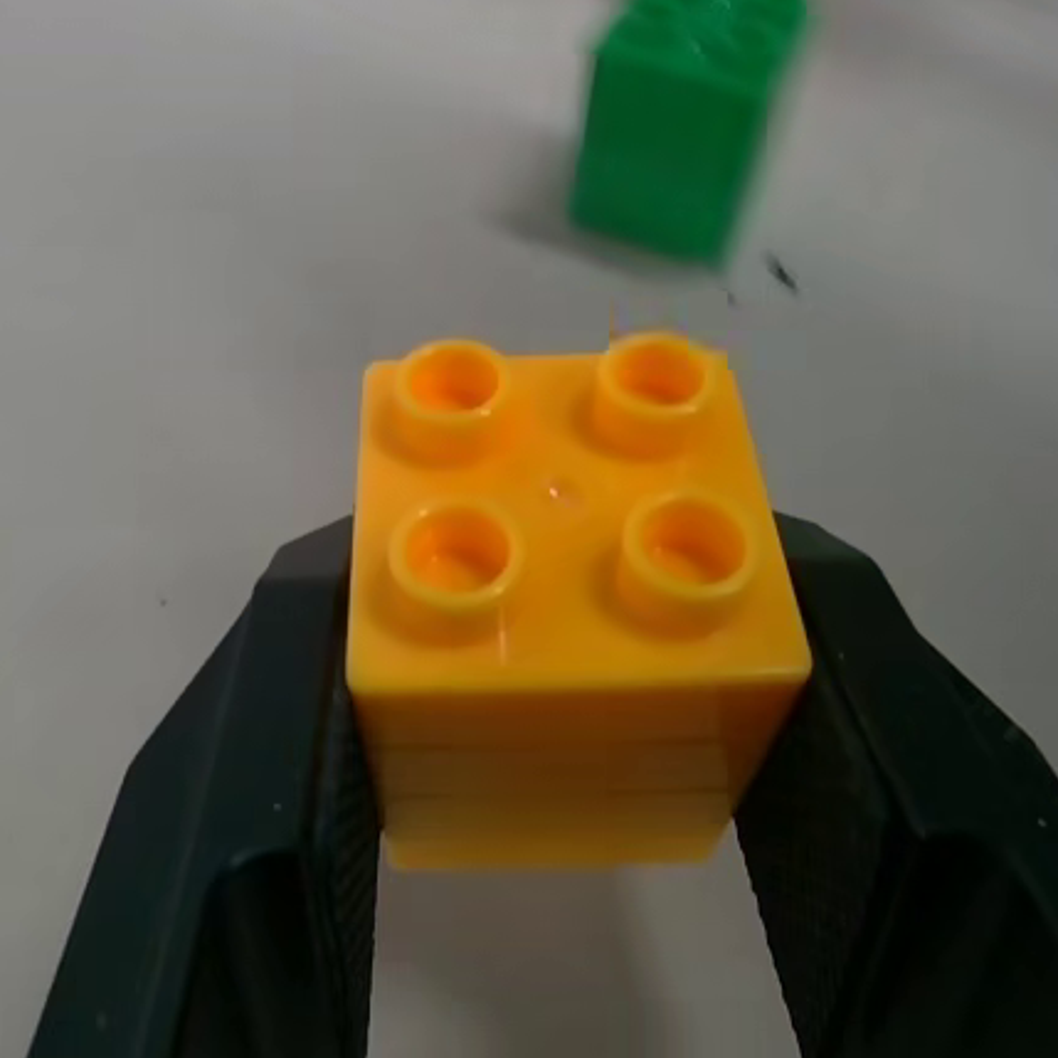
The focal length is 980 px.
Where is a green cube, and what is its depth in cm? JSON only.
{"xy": [689, 67], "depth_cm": 14.9}
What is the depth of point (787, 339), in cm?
16.5
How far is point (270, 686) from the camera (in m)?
0.07
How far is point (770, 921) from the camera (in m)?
0.08
